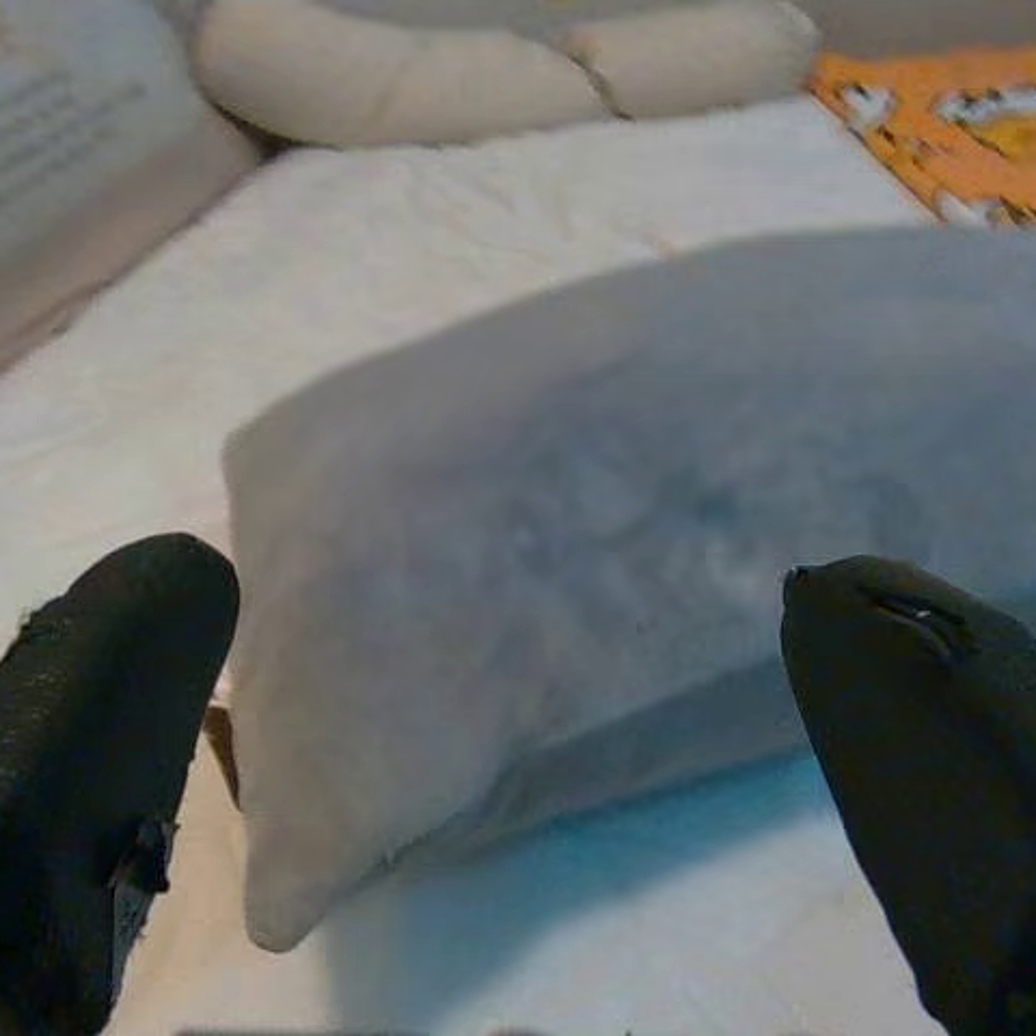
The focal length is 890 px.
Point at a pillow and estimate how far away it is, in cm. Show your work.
Pixel: (685, 59)
Opposite edges: (593, 75), (816, 37)
Size in pixels = √((816 − 593)² + (75 − 37)²) = 226 px
Physical size ≈ 25.4 cm
Distance from the camera = focal length × physical size / size in pixels = 890 × 25.4 / 226 = 100.0 cm
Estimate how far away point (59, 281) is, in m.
0.77
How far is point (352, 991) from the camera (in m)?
0.29
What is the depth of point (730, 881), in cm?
29.5
